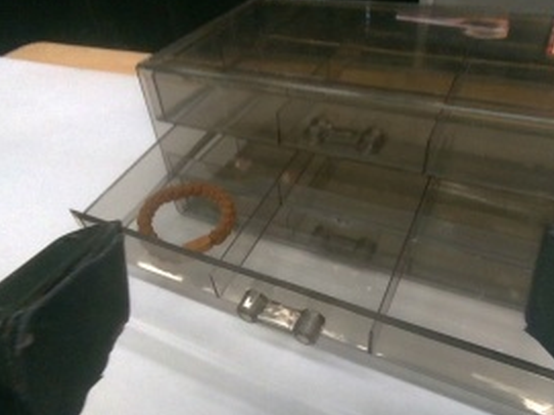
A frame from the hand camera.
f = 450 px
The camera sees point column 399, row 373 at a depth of 20.1 centimeters.
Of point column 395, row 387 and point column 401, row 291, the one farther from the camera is point column 401, row 291.
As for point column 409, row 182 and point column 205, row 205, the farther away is point column 205, row 205.
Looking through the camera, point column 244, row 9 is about 30.3 centimeters away.
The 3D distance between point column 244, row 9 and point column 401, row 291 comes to 21.1 centimeters.
